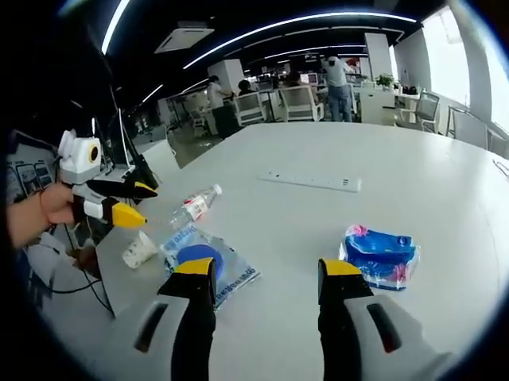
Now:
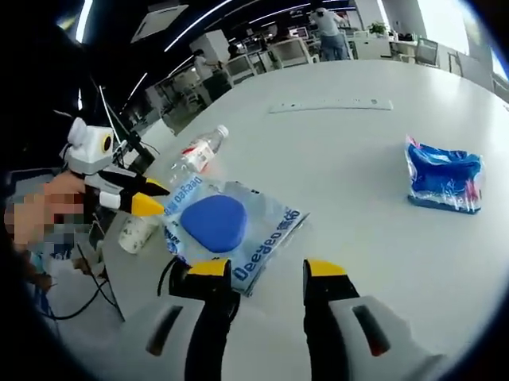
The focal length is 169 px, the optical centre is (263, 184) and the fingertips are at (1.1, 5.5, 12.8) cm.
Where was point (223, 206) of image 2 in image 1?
[208, 255]
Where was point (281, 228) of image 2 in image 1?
[242, 278]
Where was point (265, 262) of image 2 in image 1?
[227, 296]
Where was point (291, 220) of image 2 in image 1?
[249, 274]
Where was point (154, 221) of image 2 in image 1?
[154, 249]
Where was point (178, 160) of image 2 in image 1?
[179, 208]
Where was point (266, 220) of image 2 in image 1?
[234, 271]
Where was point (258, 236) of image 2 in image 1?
[227, 280]
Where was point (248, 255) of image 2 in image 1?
[219, 289]
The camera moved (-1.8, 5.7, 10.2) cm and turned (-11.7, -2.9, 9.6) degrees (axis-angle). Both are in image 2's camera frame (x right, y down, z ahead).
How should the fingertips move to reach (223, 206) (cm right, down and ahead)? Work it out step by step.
Same point in image 1: (208, 255)
Lens distortion: too large to triangulate
Estimated depth ≈ 20.7 cm
Right of the camera ≈ -5.1 cm
Down from the camera ≈ 2.8 cm
Offset = (right, down, depth) − fingertips = (-5.1, 2.8, 20.7) − (1.1, 5.5, 12.8) = (-6.2, -2.7, 7.9) cm
Between the fingers? no
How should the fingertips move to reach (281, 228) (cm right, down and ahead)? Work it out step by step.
Same point in image 1: (242, 278)
Lens distortion: too large to triangulate
Estimated depth ≈ 15.5 cm
Right of the camera ≈ 1.8 cm
Down from the camera ≈ 4.1 cm
Offset = (right, down, depth) − fingertips = (1.8, 4.1, 15.5) − (1.1, 5.5, 12.8) = (0.7, -1.4, 2.7) cm
Between the fingers? no
